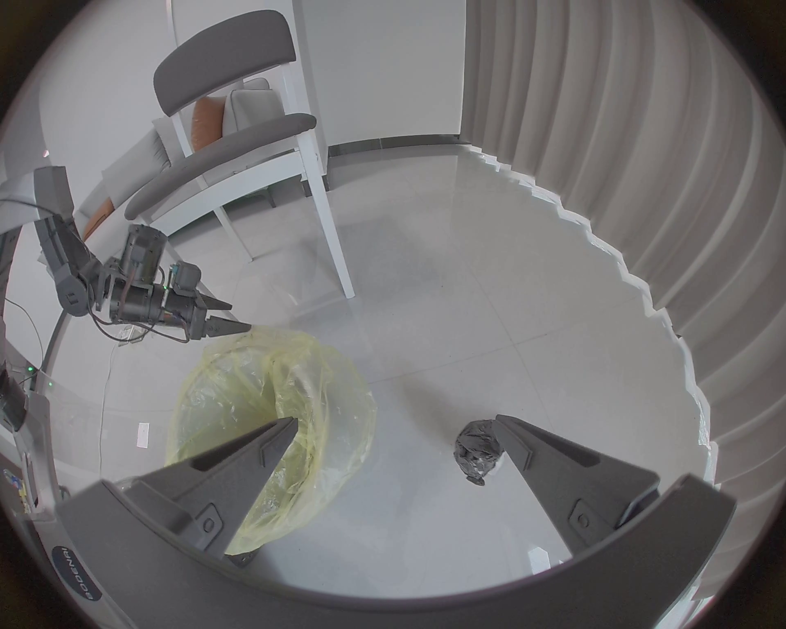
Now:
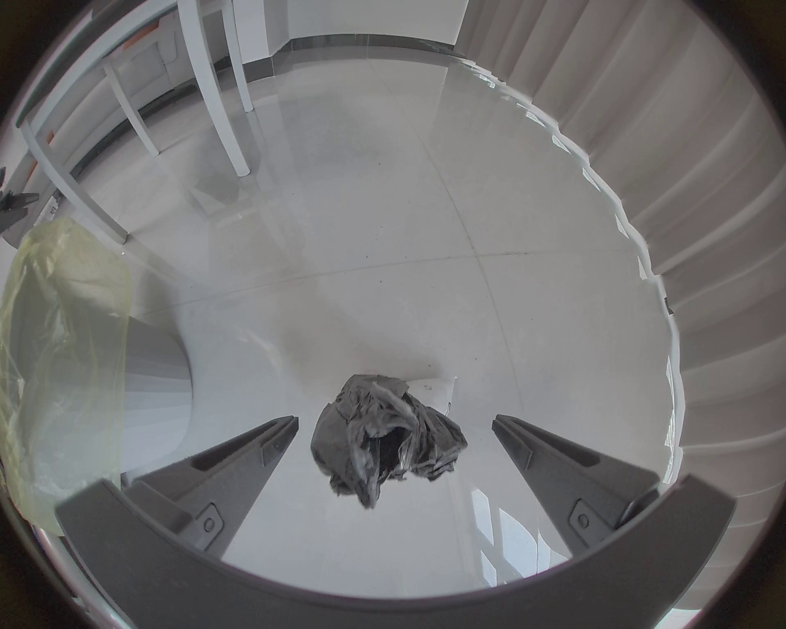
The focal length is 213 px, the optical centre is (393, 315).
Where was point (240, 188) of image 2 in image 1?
[352, 308]
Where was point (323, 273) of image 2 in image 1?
[427, 369]
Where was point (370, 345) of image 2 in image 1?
[462, 409]
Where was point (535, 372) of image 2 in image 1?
[561, 411]
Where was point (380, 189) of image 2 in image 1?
[448, 307]
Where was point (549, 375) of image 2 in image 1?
[571, 412]
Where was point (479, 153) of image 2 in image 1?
[504, 258]
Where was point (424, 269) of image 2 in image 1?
[484, 359]
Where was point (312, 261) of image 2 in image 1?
[418, 362]
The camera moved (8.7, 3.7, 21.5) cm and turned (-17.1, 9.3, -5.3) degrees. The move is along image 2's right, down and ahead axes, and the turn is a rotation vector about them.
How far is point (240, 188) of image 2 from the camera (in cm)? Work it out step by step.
Same point in image 1: (352, 308)
Lens distortion: too large to triangulate
Depth ≈ 30.3 cm
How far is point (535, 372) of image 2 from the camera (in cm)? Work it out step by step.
Same point in image 1: (561, 411)
Lens distortion: too large to triangulate
Depth ≈ 27.1 cm
